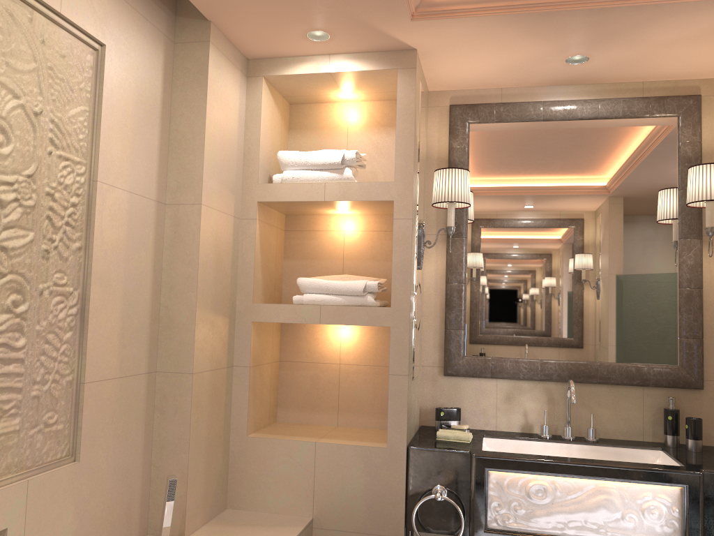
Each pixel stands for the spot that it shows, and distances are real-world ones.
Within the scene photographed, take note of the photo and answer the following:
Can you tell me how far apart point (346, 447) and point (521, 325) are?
3.28ft

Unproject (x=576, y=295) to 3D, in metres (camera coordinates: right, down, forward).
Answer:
(1.01, 0.13, 2.85)

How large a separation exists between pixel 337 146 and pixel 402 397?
4.18ft

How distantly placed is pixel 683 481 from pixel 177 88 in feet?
7.84

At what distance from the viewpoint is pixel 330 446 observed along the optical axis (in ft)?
8.37

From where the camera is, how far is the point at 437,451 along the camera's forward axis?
2.46 meters

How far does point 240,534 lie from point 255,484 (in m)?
0.30

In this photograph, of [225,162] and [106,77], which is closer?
[106,77]

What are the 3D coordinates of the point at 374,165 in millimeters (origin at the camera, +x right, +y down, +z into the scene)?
(86, -494, 2991)

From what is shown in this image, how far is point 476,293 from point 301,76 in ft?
4.21

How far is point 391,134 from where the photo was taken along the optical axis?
2986mm

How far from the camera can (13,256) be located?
167 centimetres

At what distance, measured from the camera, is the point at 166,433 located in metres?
2.31

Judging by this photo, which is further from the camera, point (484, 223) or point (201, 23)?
point (484, 223)

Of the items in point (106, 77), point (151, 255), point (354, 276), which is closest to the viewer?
point (106, 77)

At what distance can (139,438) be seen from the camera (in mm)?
2234

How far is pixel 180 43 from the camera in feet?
7.97

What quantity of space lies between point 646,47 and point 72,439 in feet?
8.44

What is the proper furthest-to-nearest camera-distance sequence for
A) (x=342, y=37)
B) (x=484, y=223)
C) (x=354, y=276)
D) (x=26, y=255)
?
(x=484, y=223)
(x=354, y=276)
(x=342, y=37)
(x=26, y=255)

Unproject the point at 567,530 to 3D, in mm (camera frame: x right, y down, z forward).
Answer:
(789, 979, 2313)

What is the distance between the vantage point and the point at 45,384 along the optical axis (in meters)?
1.80

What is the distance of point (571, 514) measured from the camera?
91.0 inches
